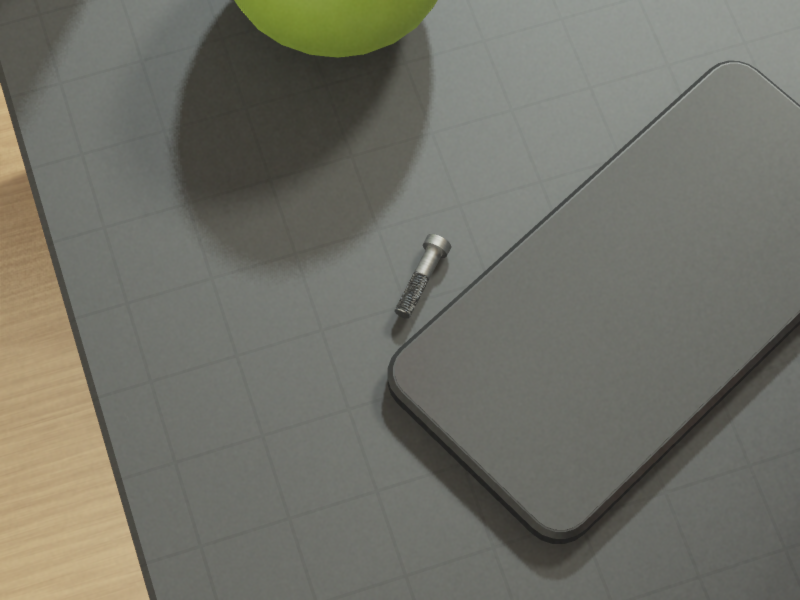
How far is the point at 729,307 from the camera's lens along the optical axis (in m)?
0.555

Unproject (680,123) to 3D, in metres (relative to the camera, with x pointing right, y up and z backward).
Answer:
(0.082, 0.052, -0.578)

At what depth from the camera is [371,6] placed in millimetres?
550

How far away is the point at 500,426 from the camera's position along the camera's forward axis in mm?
540

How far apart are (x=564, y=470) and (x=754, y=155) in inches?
4.45

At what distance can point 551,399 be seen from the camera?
1.783ft

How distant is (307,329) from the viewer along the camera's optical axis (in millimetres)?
559

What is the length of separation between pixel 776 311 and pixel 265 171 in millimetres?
153

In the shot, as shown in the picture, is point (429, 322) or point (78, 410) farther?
point (78, 410)

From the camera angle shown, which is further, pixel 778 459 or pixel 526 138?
pixel 526 138

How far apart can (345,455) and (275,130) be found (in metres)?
0.104

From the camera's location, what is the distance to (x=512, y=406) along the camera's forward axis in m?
0.542

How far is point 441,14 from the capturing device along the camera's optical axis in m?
0.601

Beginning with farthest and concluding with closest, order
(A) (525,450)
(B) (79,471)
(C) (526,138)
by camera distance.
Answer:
1. (B) (79,471)
2. (C) (526,138)
3. (A) (525,450)

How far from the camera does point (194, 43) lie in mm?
596

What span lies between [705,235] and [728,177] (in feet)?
0.066

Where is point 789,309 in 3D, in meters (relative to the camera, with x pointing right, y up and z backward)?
(0.110, -0.003, -0.555)

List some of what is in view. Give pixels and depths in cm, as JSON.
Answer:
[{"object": "bolt", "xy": [422, 273], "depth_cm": 56.0}]
